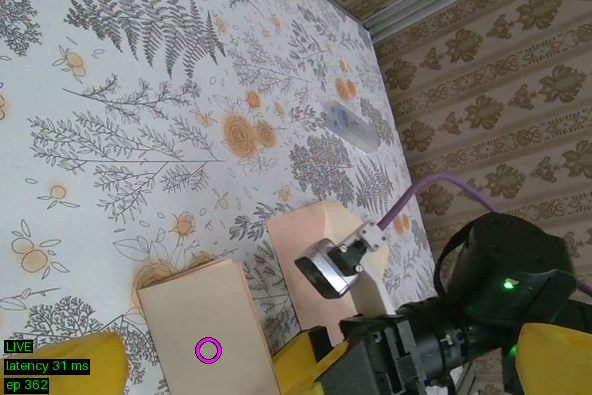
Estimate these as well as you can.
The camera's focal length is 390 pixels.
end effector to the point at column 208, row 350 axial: 4 inches.
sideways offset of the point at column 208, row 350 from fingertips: Left by 3 inches.
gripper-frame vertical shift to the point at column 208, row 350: Down by 5 inches.
